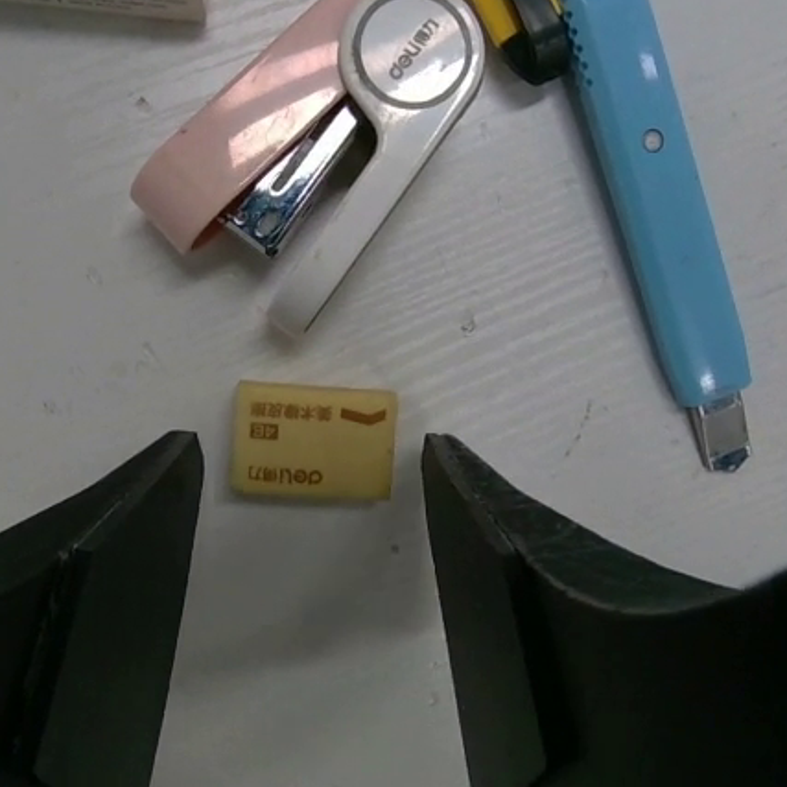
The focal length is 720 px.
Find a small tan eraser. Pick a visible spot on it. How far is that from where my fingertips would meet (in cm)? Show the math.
Where the fingertips would meet: pixel (308, 448), depth: about 14.9 cm
Small tan eraser: pixel (305, 441), depth: about 14.4 cm
Forward = object depth - fingertip depth = 14.4 - 14.9 = -0.5 cm
Right of the fingertips: about -0.1 cm
Down from the fingertips: about -0.2 cm
Total distance = sqrt(forward^2 + right^2 + down^2) = sqrt((-0.5)^2 + (-0.1)^2 + (-0.2)^2) = 0.5 cm
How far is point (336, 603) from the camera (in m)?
0.157
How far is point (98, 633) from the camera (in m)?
0.091
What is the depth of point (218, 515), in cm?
15.4
